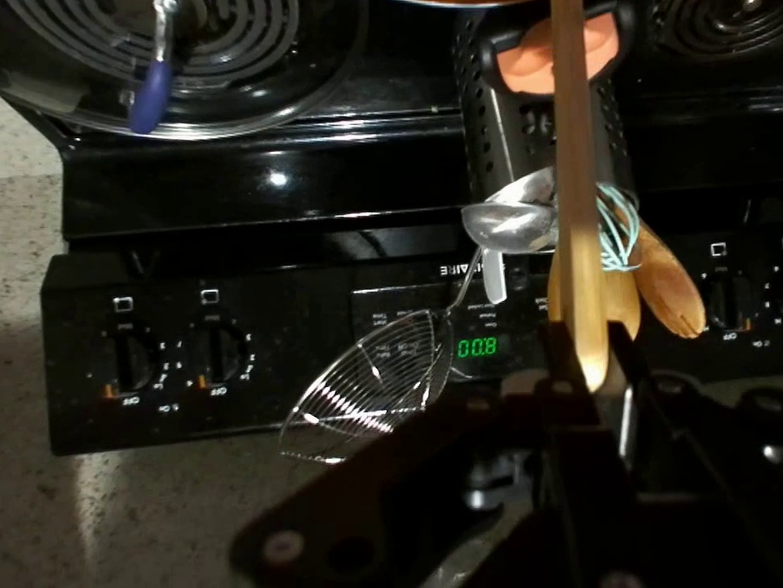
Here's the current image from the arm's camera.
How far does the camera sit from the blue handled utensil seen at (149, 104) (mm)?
Around 382 mm.
